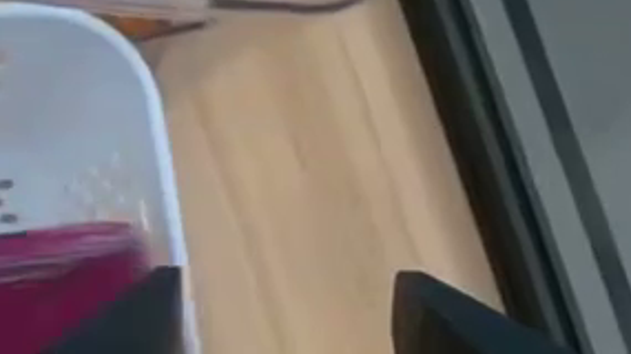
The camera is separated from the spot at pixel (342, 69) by 0.290 metres.
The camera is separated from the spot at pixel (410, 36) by 0.311 metres.
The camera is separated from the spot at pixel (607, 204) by 1.626 metres.
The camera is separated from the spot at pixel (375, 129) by 0.292 metres.
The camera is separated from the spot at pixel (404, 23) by 0.309 metres.
